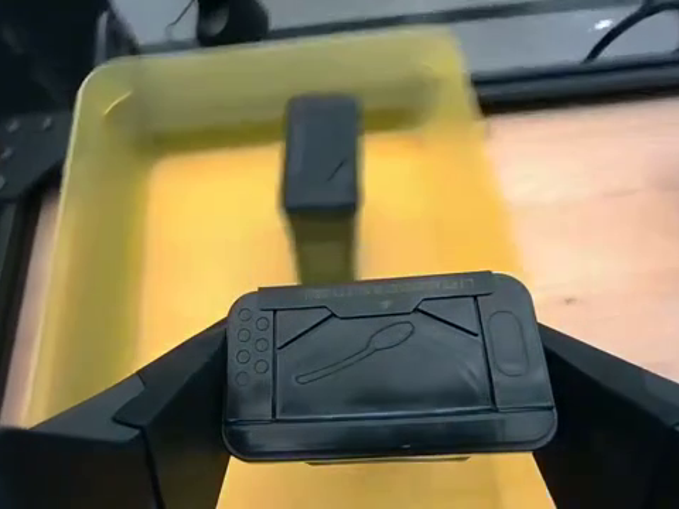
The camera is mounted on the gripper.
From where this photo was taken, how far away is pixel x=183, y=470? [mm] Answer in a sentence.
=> The distance from the camera to pixel x=183, y=470 is 69 mm.
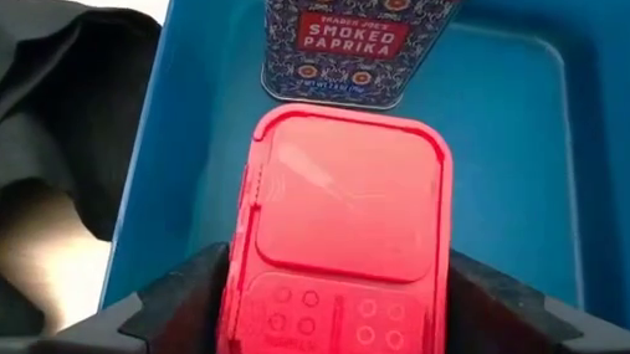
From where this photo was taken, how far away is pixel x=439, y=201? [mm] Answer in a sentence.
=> The distance from the camera to pixel x=439, y=201 is 95 mm.
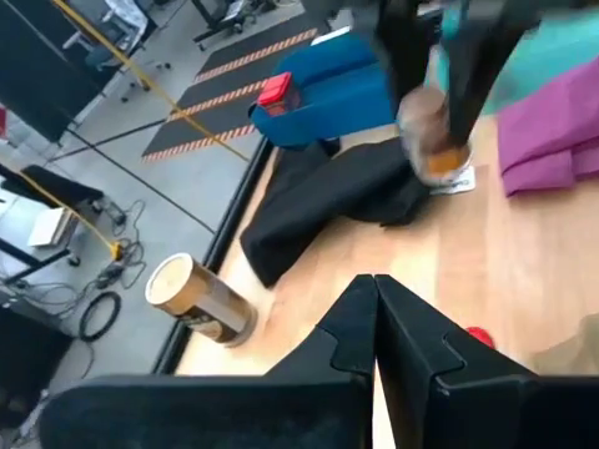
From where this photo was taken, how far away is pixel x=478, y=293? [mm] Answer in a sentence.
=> The distance from the camera to pixel x=478, y=293 is 345 mm.
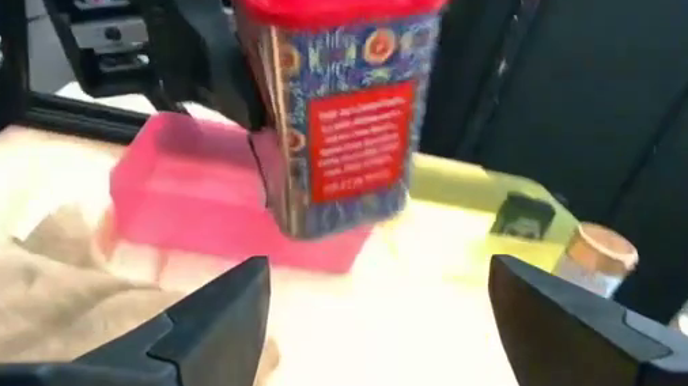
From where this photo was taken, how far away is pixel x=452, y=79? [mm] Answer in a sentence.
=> The distance from the camera to pixel x=452, y=79 is 1360 mm.
